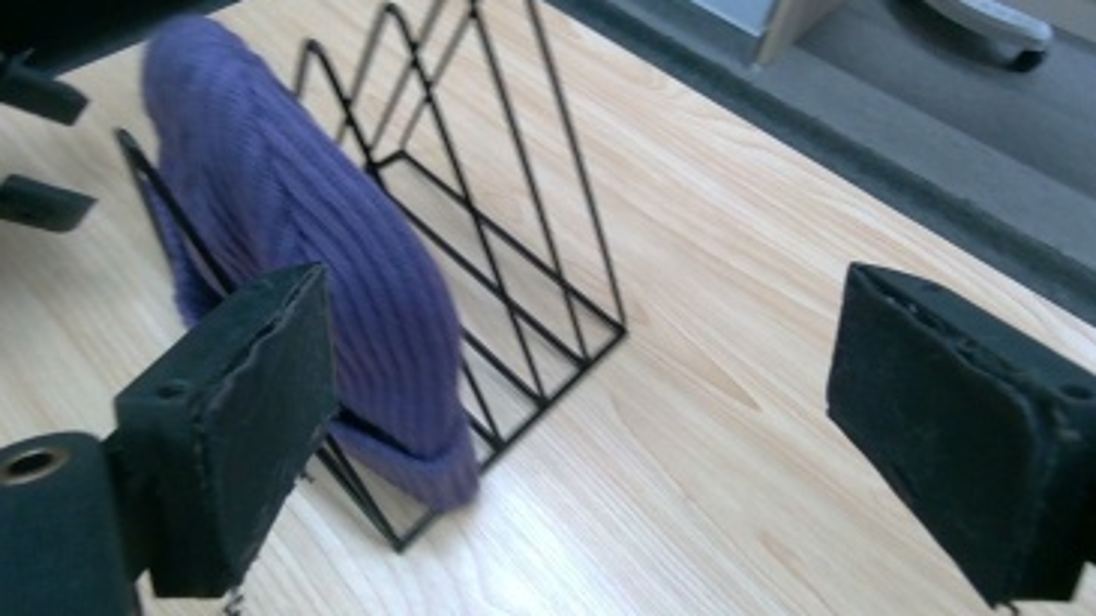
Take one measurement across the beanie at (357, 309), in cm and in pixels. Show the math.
True size ≈ 21.2 cm
Edges: (169, 22), (476, 489)
Apparent size = √((476 − 169)² + (489 − 22)²) = 559 px
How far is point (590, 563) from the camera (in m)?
0.283
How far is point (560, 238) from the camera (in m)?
0.389
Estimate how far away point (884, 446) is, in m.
0.085
